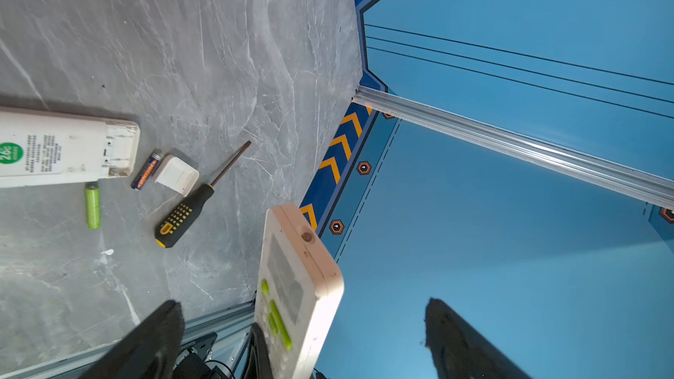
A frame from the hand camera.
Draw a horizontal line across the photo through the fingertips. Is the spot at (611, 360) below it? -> Yes.
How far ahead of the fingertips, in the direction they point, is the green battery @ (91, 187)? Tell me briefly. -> 14.9 centimeters along the approach axis.
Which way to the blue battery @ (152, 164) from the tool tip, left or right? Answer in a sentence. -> The answer is left.
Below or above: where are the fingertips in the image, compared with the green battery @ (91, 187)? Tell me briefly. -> In the image, the fingertips are below the green battery @ (91, 187).
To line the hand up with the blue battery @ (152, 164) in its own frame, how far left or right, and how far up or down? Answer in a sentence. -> Go 16.8 centimeters left and 3.3 centimeters down.
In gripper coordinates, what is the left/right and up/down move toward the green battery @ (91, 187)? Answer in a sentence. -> It's 20.0 centimeters left and 3.4 centimeters down.
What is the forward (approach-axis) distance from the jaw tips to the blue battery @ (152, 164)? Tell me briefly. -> 19.7 centimeters from the fingertips.
